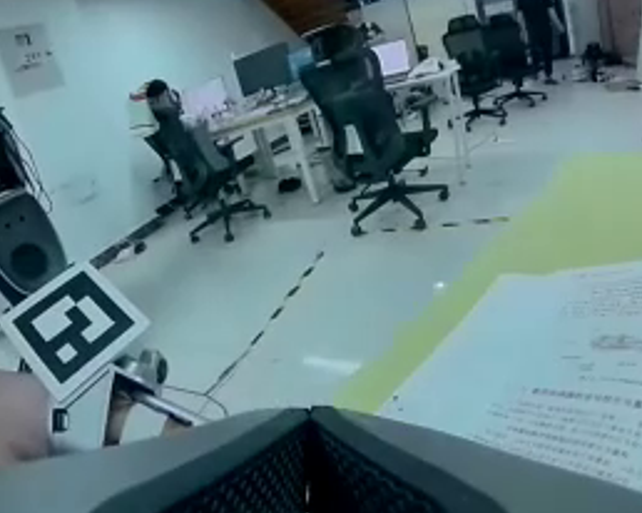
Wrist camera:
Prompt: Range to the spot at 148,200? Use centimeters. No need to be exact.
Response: Approximately 354 cm.

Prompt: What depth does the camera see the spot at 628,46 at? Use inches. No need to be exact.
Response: 161 in from the camera.

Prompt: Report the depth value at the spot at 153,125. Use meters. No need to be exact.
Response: Somewhere near 2.37 m.

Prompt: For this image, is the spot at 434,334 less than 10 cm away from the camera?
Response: Nope.

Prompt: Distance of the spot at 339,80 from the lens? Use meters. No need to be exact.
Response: Approximately 1.79 m.

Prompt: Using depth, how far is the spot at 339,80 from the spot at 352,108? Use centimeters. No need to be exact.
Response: Around 16 cm, point to point.

